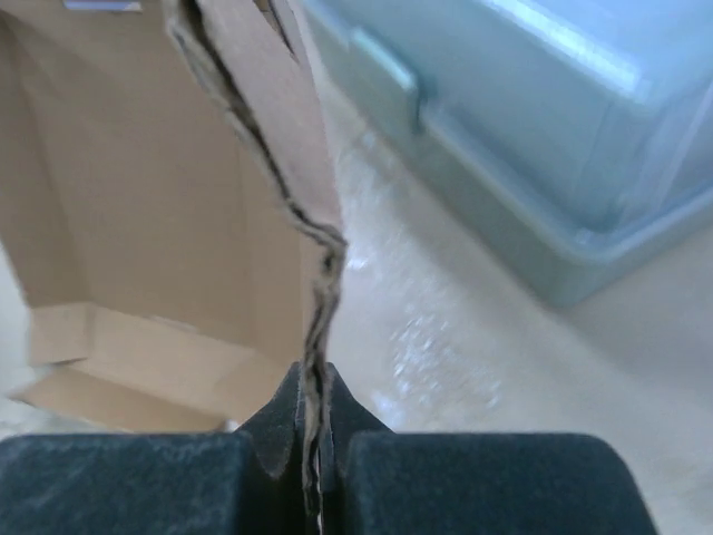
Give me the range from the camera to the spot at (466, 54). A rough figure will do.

It's roughly 32 cm from the lens.

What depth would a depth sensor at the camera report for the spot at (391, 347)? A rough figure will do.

Close to 39 cm.

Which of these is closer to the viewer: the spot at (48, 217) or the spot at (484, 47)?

The spot at (484, 47) is nearer the lens.

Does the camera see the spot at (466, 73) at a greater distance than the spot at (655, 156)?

yes

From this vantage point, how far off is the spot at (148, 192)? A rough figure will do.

Its depth is about 37 cm.

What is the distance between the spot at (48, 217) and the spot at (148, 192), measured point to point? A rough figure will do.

Roughly 10 cm in a straight line.

